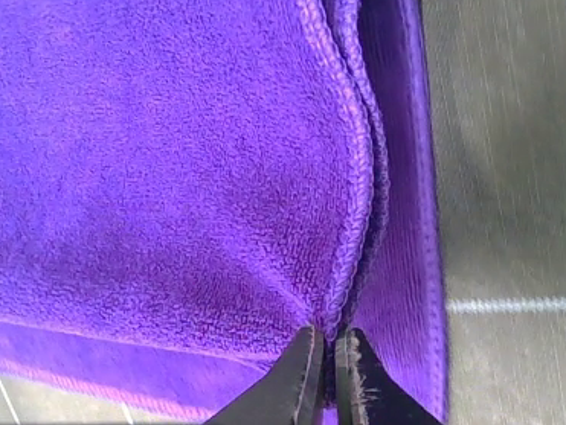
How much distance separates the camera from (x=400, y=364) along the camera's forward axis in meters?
0.174

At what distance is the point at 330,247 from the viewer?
15.5 centimetres

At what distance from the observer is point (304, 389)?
0.100 meters

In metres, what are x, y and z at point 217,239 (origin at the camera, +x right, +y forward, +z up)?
(-0.019, 0.179, -0.008)

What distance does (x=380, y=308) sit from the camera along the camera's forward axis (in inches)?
6.92

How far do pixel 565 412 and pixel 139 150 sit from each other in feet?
0.493

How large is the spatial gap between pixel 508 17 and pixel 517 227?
0.051 m

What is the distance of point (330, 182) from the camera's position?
0.157 m

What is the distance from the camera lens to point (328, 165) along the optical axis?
157 mm

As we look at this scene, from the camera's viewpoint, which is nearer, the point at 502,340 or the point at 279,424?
the point at 279,424

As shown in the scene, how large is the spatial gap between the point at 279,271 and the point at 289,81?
0.165ft

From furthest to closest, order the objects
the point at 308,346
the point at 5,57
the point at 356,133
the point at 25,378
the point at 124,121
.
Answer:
the point at 25,378 → the point at 5,57 → the point at 124,121 → the point at 356,133 → the point at 308,346

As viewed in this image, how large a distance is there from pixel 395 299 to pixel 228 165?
62 millimetres

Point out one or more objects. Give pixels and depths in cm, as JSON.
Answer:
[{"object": "purple towel", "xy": [110, 151], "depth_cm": 20.5}]

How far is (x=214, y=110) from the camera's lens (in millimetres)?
176

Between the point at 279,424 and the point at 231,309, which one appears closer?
the point at 279,424

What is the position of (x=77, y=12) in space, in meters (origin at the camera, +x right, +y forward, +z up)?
(-0.065, 0.203, 0.063)

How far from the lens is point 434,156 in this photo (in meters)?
0.157
